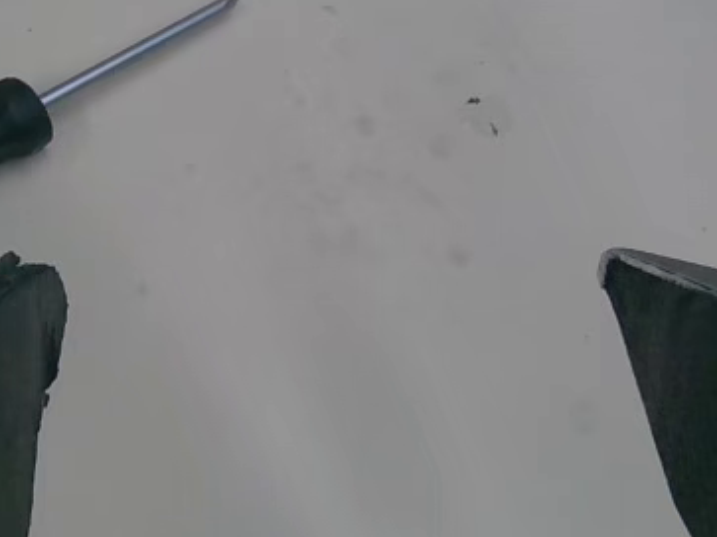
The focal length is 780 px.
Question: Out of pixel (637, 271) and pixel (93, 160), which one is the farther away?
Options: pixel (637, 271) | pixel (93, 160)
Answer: pixel (93, 160)

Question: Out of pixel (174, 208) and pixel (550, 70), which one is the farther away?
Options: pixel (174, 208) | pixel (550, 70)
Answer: pixel (550, 70)

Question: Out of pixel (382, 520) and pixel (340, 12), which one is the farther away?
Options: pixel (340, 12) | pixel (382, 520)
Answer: pixel (340, 12)

